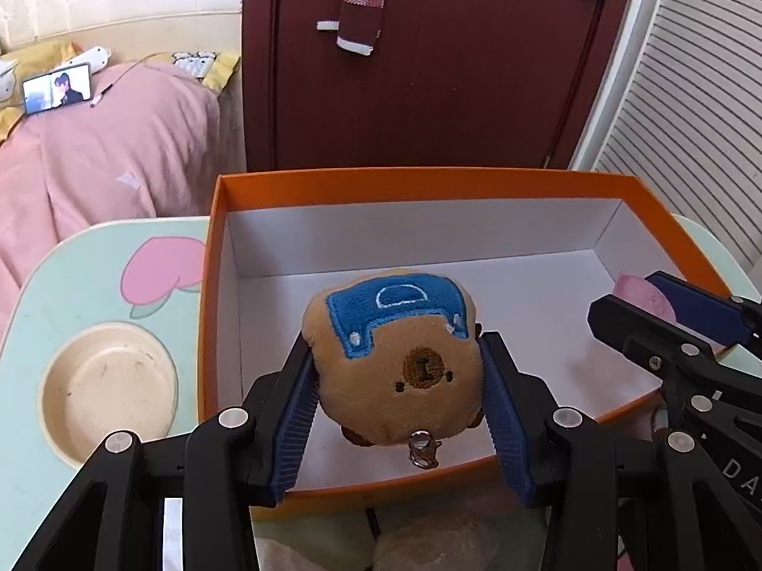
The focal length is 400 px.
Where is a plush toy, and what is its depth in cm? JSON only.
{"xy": [399, 364], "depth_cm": 9.5}
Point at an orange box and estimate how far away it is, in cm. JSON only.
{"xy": [212, 300], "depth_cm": 12.2}
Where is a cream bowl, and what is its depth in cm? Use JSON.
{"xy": [108, 393], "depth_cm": 14.6}
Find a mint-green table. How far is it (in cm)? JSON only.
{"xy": [76, 274], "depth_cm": 17.7}
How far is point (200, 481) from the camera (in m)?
0.056
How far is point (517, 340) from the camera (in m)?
0.195
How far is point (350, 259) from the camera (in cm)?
20.5
